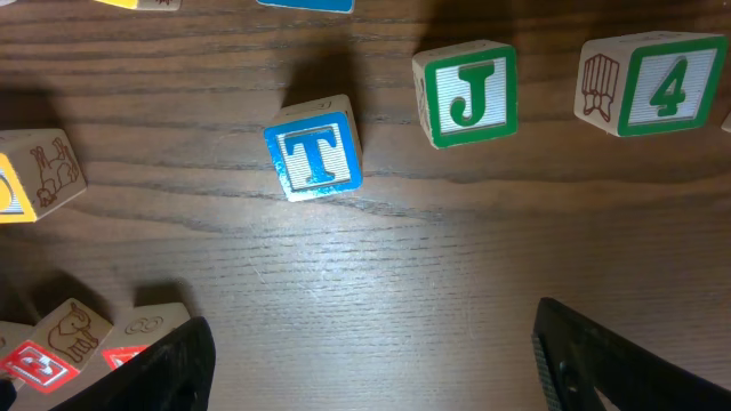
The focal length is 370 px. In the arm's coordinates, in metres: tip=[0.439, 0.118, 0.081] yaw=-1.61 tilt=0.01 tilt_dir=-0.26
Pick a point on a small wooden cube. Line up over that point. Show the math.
Small wooden cube: at (311, 133)
Going straight down, the gripper lands at: (362, 201)
Offset right in the image ~ -0.018 m
Offset up in the image ~ 0.040 m
Image right, in the arm's axes = (cos(yaw), sin(yaw)) = (cos(-1.61), sin(-1.61)) = (-0.039, -0.999)
Image up, in the arm's axes = (-sin(yaw), cos(yaw)) = (0.999, -0.039)
Move = offset right * image right + offset up * image up = -0.018 * (-0.039, -0.999) + 0.040 * (0.999, -0.039) = (0.041, 0.016) m
Target = tip + move = (0.439, 0.118) + (0.041, 0.016) = (0.480, 0.134) m
Distance to move = sqrt(0.041**2 + 0.016**2) = 0.044 m
Already lined up (within 0.02 m)? 0.044 >= 0.02, so no
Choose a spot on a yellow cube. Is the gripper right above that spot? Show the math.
Yellow cube: at (41, 177)
Going straight down, the gripper lands at: (362, 201)
Offset right in the image ~ -0.129 m
Offset up in the image ~ 0.021 m
Image right, in the arm's axes = (cos(yaw), sin(yaw)) = (cos(-1.61), sin(-1.61)) = (-0.039, -0.999)
Image up, in the arm's axes = (-sin(yaw), cos(yaw)) = (0.999, -0.039)
Move = offset right * image right + offset up * image up = -0.129 * (-0.039, -0.999) + 0.021 * (0.999, -0.039) = (0.026, 0.128) m
Target = tip + move = (0.439, 0.118) + (0.026, 0.128) = (0.465, 0.246) m
Distance to move = sqrt(0.026**2 + 0.128**2) = 0.131 m
Lined up (within 0.02 m)? 0.131 >= 0.02, so no
